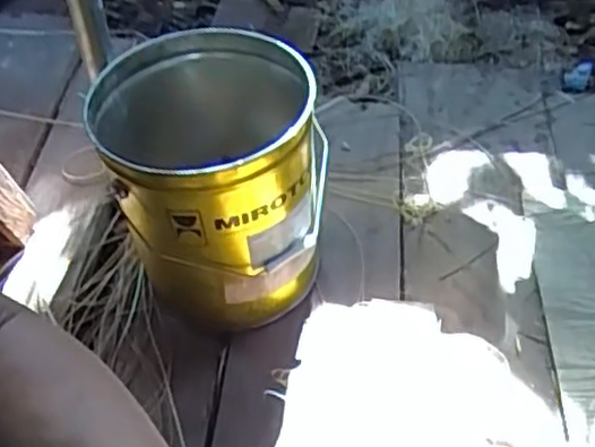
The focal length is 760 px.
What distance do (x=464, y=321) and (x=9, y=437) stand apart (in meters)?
0.946

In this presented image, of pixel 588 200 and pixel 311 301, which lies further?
pixel 588 200

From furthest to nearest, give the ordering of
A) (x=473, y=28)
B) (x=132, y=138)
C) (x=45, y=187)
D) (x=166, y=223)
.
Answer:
(x=473, y=28)
(x=45, y=187)
(x=132, y=138)
(x=166, y=223)

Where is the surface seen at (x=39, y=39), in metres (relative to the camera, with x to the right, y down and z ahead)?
(-0.522, -0.372, 1.573)

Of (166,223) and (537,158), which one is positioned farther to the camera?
(537,158)

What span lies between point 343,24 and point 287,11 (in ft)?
0.539

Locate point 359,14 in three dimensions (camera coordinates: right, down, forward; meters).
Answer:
(0.164, -0.553, 2.035)

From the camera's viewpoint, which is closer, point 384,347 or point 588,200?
point 384,347

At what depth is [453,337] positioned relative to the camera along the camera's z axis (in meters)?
1.140

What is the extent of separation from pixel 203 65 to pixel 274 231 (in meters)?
0.281

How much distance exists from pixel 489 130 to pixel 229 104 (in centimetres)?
57.1

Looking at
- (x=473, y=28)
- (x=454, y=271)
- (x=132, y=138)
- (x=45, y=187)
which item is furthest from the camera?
(x=473, y=28)

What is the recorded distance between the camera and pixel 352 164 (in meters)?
1.405

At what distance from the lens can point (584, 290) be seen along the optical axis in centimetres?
119.3

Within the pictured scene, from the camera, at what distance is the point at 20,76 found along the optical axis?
155.7 centimetres

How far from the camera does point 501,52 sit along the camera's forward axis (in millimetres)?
1999

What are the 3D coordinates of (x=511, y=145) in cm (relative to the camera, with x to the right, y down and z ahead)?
(41.5, -15.1, 146.8)

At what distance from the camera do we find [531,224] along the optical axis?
1.303 m

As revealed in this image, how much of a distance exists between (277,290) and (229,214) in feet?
0.654

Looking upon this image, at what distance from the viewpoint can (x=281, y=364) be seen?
1.095 metres

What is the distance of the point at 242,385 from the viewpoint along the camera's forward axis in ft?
3.649

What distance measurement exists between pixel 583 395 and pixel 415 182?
48.3 cm

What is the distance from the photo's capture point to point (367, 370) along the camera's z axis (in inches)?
43.66
